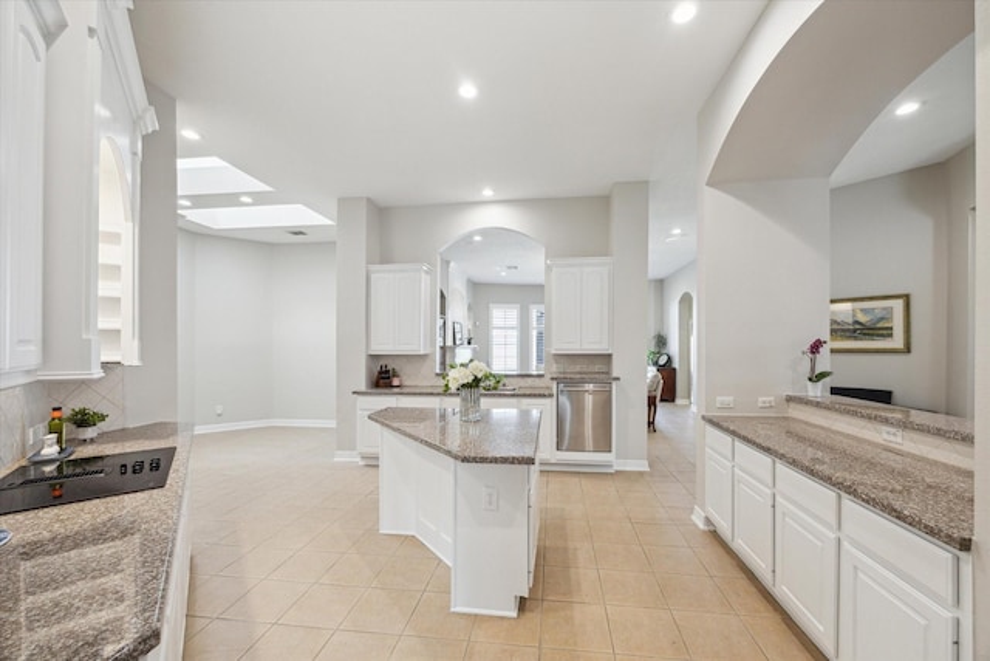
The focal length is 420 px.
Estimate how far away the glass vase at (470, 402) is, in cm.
290.9
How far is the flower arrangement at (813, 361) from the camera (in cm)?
298.8
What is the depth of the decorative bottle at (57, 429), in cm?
201.6
